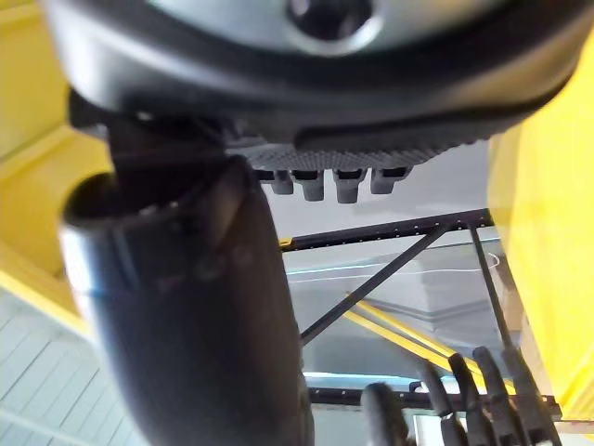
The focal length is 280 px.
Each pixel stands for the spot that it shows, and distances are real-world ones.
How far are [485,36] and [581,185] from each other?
0.368 m

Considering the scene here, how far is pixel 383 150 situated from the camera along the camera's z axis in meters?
0.068

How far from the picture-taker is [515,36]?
0.150 feet

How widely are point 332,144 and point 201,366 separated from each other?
2.05 inches

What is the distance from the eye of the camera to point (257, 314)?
0.058 metres

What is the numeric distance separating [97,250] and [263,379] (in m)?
0.042

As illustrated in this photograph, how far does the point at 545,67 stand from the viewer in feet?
0.170

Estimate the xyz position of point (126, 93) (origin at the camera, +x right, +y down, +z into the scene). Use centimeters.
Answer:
(-3.1, -2.4, 4.9)

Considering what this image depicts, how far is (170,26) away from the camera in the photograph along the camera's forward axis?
42 mm

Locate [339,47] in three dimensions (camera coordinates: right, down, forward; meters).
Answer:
(0.006, -0.029, 0.045)

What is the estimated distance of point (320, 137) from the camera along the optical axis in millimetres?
59

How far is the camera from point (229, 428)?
0.060 m

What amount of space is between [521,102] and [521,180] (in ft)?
1.797

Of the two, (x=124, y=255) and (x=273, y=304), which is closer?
(x=124, y=255)

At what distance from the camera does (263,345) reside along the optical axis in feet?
0.199

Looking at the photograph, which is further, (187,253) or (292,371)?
(292,371)

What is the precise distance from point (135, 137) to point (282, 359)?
0.056m

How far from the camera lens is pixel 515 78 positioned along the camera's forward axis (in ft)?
0.167

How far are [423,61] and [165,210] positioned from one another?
0.161 ft

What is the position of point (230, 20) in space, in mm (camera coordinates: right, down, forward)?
(-11, -31, 41)

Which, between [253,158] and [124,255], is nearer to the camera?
[124,255]
